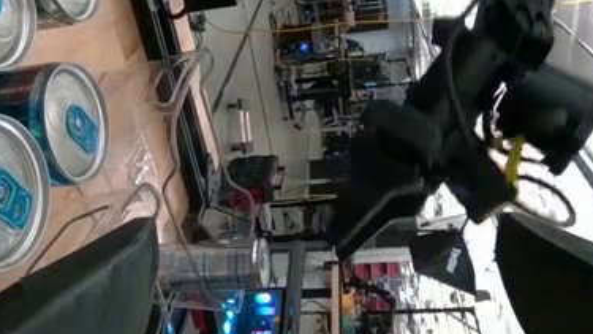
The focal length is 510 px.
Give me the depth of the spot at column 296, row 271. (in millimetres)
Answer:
3378 mm.
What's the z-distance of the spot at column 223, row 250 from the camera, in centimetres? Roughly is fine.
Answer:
50 cm.
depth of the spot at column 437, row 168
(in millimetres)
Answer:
400 mm.
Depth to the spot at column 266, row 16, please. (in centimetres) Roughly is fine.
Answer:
423 cm.
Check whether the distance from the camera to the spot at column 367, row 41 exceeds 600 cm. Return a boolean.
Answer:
False
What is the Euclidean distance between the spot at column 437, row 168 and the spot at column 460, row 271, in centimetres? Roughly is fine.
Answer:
272 cm.
